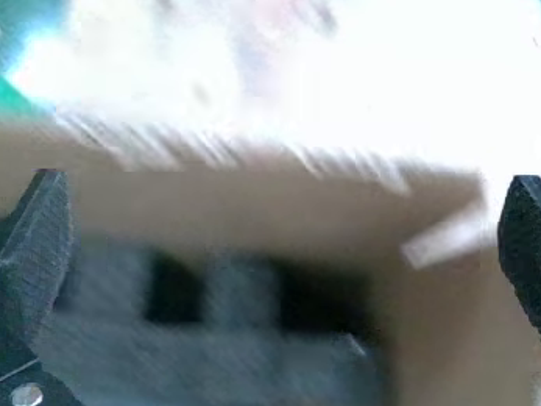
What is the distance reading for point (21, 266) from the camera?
4.68 inches

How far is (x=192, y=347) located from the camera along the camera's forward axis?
1.221 ft

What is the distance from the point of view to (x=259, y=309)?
39.0 cm

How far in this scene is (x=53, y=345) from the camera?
36.3 cm
